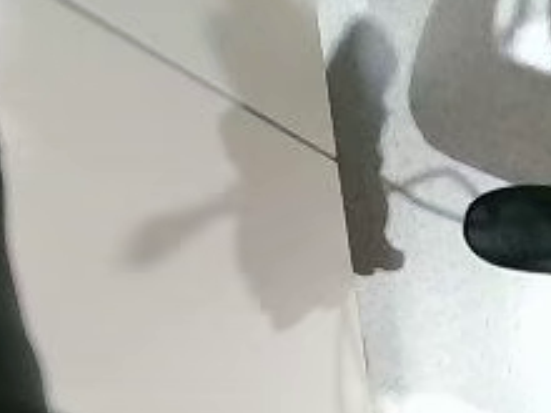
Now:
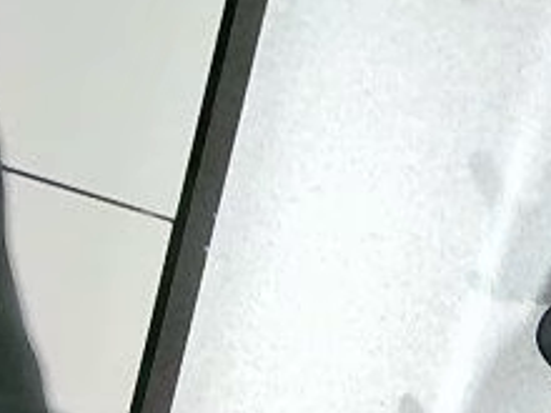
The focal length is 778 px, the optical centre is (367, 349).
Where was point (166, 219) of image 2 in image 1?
[321, 151]
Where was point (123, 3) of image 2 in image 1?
out of view
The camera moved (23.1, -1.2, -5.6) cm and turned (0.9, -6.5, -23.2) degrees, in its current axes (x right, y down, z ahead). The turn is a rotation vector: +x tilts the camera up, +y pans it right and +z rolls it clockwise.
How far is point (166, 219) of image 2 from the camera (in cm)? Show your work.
Match in image 1: (321, 151)
Lens distortion: small
With the camera's turn undone = (321, 151) rotated by (-0.9, 6.5, 23.2) degrees = (486, 178)
Shift in x = 486 − 166 = 320 px
Pixels from centre = 486 − 367 = 119 px
Depth = (focal length × move right − pixels from centre × move ahead) ÷ shift = (778 × 23.1 − 119 × (-5.6)) ÷ 320 = (17971.8 − (-666.4)) ÷ 320 = 18638.2 ÷ 320 = 58.2 cm
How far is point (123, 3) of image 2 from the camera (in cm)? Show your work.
Match in image 1: out of view, so can't triangulate
Depth by eye ≈ 47.7 cm
